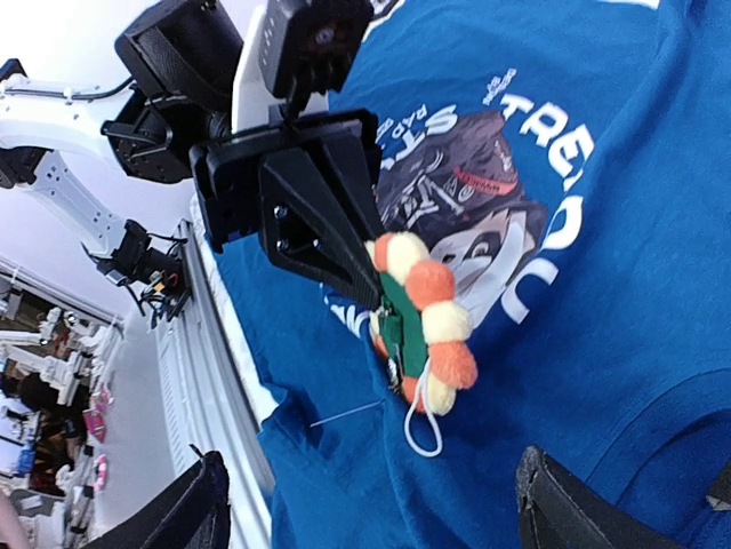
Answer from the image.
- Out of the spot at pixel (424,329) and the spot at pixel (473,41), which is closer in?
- The spot at pixel (424,329).
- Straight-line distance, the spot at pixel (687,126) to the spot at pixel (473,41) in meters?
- Approx. 0.218m.
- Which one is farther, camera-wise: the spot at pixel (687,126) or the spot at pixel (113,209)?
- The spot at pixel (113,209).
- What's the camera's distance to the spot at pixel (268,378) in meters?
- Approx. 0.281m.
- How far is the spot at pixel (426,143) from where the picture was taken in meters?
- Approx. 0.283m.
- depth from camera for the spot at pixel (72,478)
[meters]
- Approx. 0.647m.
